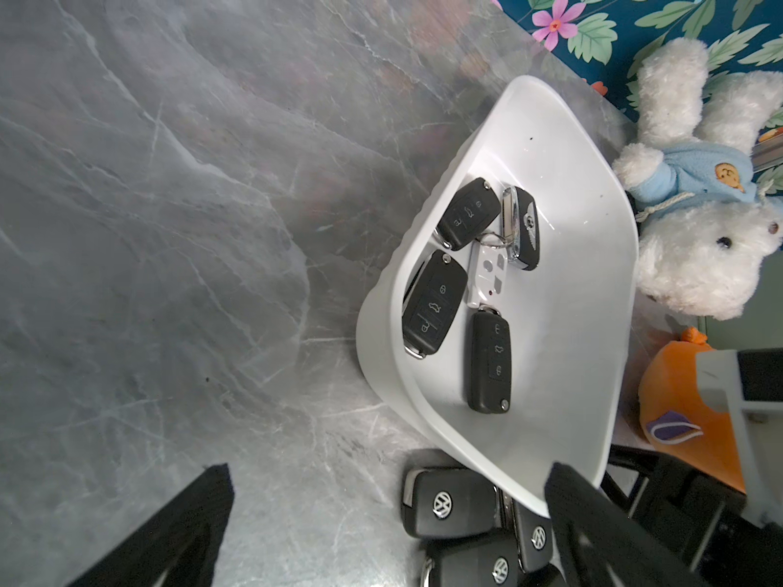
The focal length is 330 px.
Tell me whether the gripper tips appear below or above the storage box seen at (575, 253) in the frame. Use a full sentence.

In the frame, the gripper tips are below the storage box seen at (575, 253).

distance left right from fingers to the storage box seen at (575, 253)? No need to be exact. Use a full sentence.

The side-to-side move that centers the gripper on the storage box seen at (575, 253) is 6 inches to the right.

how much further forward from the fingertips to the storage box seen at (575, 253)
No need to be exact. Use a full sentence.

Ignoring sideways offset, the storage box seen at (575, 253) is ahead of the fingertips along the tool axis by 8 inches.

